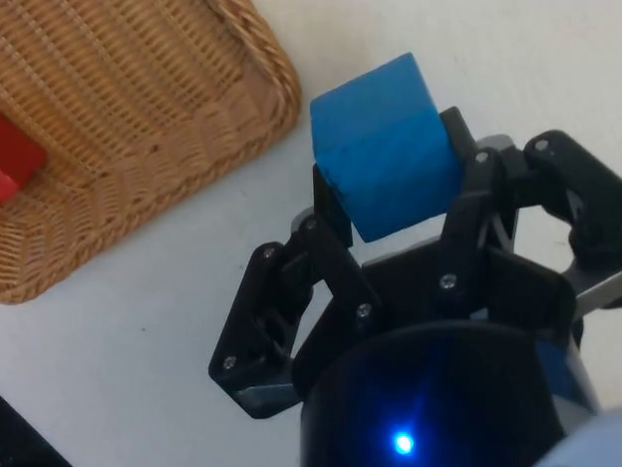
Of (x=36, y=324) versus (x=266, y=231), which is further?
(x=36, y=324)

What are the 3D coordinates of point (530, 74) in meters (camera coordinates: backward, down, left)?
(-0.405, -0.105, -0.145)

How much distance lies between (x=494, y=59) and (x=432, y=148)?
0.23 meters

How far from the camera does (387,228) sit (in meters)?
0.22

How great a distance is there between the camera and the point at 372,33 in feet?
1.30

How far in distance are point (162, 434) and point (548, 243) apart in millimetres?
410

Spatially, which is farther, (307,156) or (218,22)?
(307,156)

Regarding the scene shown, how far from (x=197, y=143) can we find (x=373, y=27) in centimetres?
13.6

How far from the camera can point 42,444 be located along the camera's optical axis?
626 mm

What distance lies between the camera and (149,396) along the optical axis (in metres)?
0.58

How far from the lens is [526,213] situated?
45.9 centimetres

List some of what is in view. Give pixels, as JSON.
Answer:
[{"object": "blue block", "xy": [387, 159]}]

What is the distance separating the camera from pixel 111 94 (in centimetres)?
41.2

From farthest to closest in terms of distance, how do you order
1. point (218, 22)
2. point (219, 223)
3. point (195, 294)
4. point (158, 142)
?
point (195, 294) > point (219, 223) > point (158, 142) > point (218, 22)

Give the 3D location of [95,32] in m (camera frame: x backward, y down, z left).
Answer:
(-0.391, -0.128, 0.137)

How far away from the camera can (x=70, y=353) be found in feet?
1.83

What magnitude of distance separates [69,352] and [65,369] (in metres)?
0.02

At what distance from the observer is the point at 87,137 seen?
428mm
